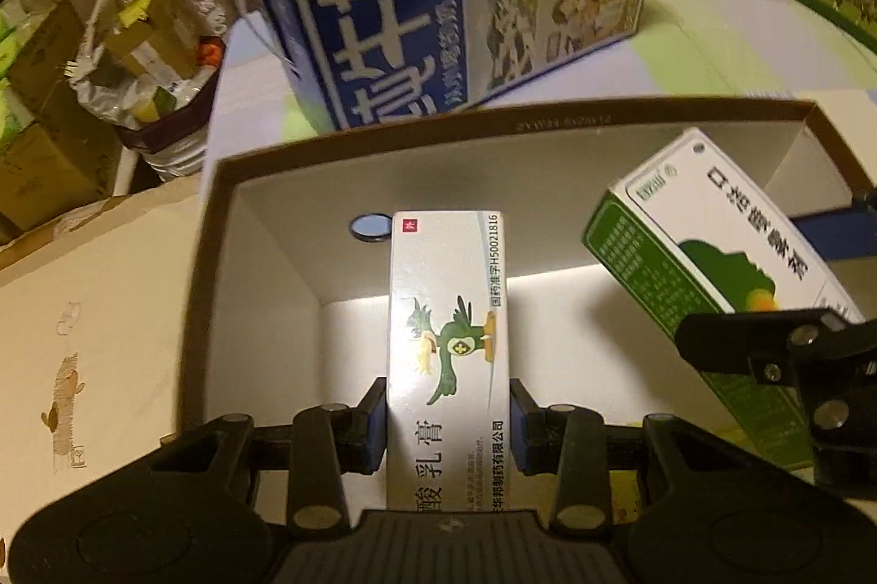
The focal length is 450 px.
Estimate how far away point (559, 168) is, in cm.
16.0
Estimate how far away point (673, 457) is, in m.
0.07
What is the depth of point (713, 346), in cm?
10.4
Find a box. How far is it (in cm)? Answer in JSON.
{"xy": [425, 4], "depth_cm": 20.1}
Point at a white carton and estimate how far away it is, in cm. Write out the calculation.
Pixel: (449, 318)
Edge pixels: (388, 360), (507, 361)
Size in pixels = √((507 − 388)² + (361 − 360)²) = 119 px
Real size ≈ 3.4 cm
Distance from the camera = focal length × real size / size in pixels = 450 × 3.4 / 119 = 12.9 cm
